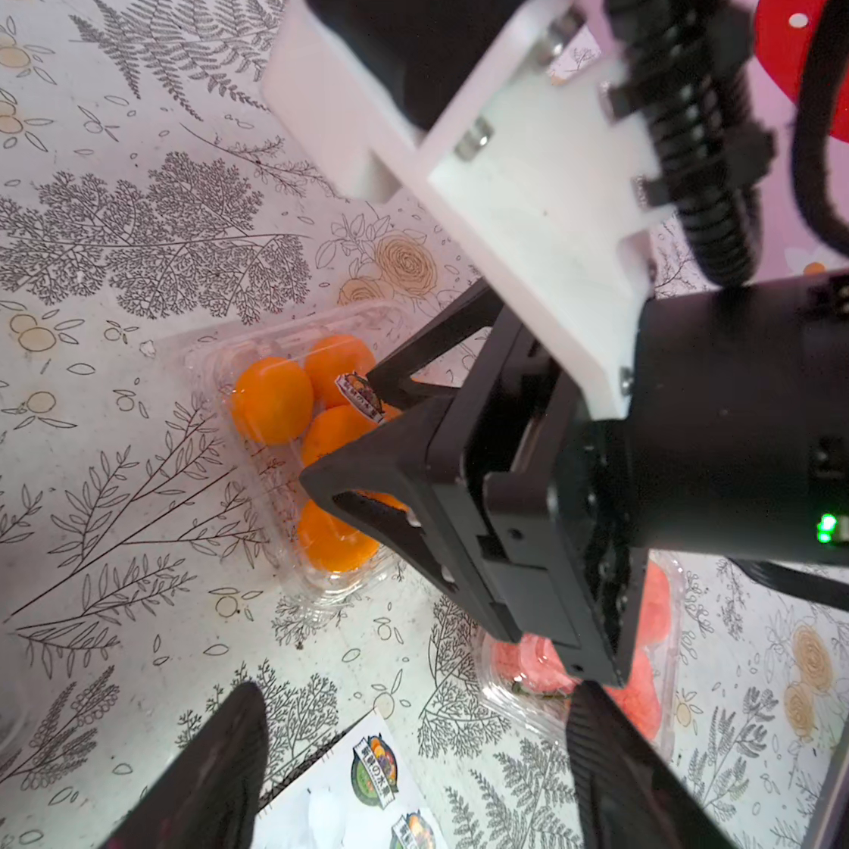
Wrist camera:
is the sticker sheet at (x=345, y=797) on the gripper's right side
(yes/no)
No
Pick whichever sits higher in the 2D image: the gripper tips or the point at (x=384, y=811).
The gripper tips
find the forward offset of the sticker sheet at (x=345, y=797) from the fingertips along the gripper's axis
4 cm
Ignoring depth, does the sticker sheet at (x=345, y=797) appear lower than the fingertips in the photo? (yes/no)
Yes
